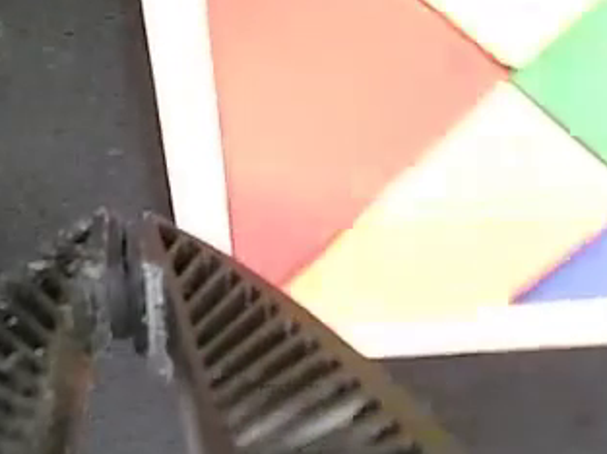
Q: How far into the scene is pixel (319, 86), counting from the camera (inches)? Round it.
A: 6 inches.
Q: Does pixel (125, 179) sit beyond the 4.1 inches mark from the camera?
A: Yes.
Q: what is distance of pixel (423, 375) to the camera
Answer in inches. Round it.
A: 8 inches.
